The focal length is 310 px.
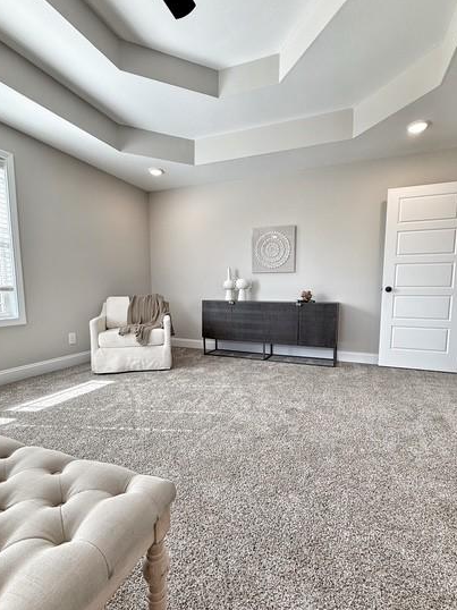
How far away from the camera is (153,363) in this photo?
351 centimetres

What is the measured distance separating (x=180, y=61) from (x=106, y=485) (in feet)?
10.7

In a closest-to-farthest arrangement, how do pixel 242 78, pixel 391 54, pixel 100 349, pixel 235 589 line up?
1. pixel 235 589
2. pixel 391 54
3. pixel 242 78
4. pixel 100 349

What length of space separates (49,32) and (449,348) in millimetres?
4446

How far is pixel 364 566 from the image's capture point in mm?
993

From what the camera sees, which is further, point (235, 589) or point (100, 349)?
point (100, 349)

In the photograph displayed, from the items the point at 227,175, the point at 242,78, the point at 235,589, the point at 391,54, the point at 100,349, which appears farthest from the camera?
the point at 227,175

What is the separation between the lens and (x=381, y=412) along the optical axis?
88.1 inches

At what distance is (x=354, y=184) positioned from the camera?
3775 millimetres

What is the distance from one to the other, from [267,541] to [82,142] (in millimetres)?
3827

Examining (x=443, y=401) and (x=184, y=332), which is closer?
(x=443, y=401)

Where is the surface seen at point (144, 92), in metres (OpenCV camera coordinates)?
(-0.74, -1.90, 2.91)

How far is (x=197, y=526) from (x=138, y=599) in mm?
313

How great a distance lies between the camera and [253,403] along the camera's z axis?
249 cm

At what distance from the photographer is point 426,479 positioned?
145cm

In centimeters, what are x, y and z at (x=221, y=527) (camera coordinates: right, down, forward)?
(-2, 90, 119)

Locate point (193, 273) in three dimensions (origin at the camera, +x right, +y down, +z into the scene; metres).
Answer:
(-0.53, -0.46, 4.79)

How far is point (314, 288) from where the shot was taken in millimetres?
4021

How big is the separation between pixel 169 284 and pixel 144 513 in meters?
4.44

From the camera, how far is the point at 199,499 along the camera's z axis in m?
1.35

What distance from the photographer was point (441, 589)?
2.98 ft

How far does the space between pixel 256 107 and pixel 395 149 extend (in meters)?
1.60

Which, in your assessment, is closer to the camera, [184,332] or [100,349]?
[100,349]
